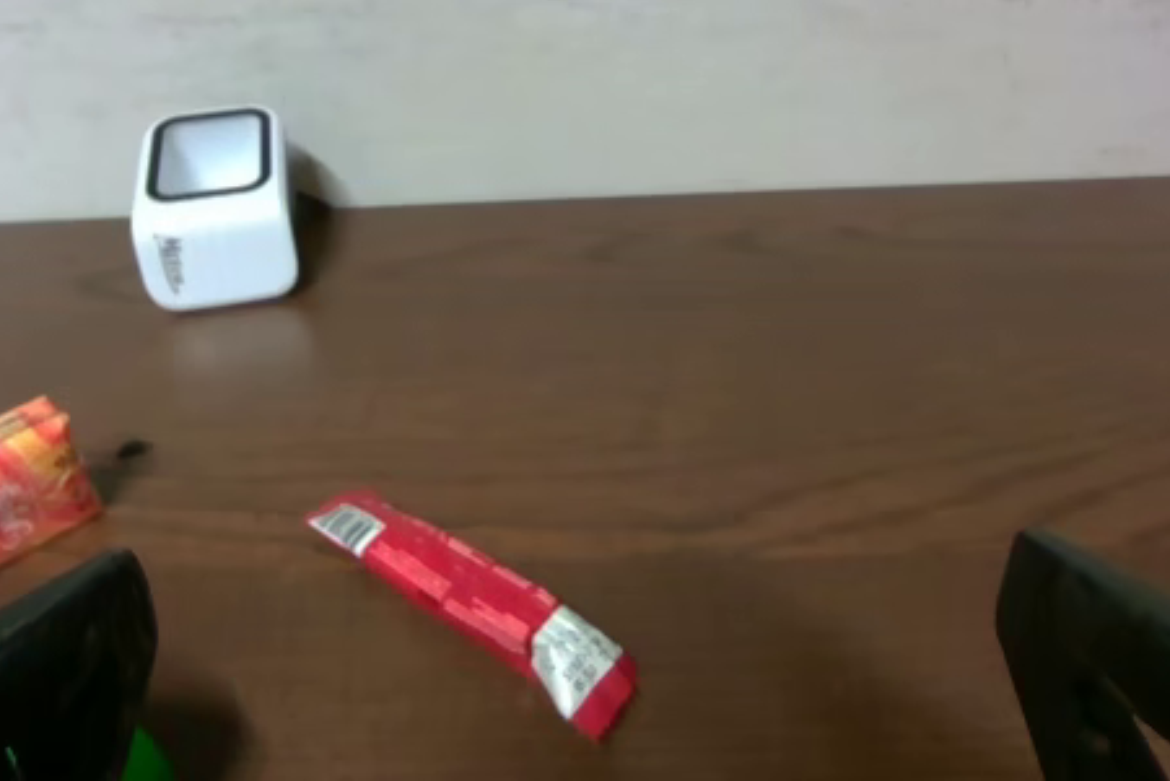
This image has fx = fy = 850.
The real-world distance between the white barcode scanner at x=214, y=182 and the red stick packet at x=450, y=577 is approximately 0.316 meters.
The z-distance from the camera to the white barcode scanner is 0.499 meters.
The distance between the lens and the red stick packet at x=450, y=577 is 0.291 meters.
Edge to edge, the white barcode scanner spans 0.087 meters.
